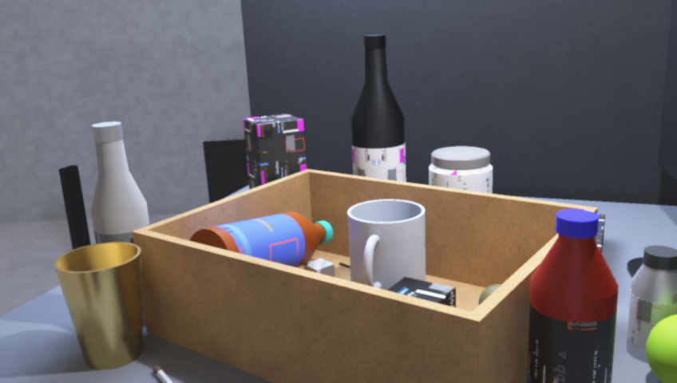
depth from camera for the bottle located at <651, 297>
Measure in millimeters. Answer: approx. 593mm
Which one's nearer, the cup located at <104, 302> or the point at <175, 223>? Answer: the cup located at <104, 302>
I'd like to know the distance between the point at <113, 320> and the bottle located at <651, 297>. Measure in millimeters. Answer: approx. 513mm
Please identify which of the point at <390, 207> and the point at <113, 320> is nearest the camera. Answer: the point at <113, 320>
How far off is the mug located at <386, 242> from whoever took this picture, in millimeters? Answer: approx. 718mm
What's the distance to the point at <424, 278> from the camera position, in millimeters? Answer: approx. 759mm
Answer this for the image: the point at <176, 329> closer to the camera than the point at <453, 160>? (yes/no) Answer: yes
